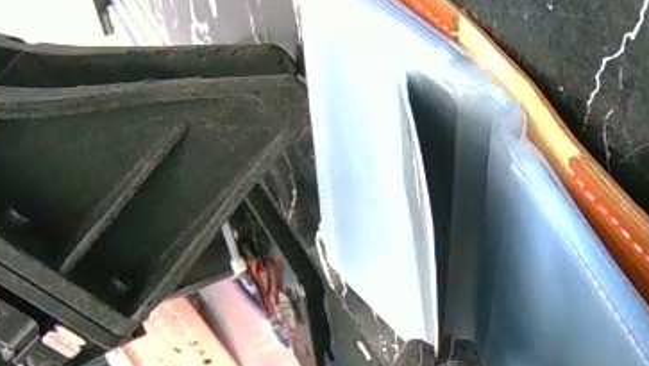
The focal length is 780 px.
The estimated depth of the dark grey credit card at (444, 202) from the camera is 15 cm.
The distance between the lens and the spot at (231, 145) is 22 cm.
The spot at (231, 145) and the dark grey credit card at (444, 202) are 9 cm apart.
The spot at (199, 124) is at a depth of 22 cm.
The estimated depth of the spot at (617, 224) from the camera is 11 cm.
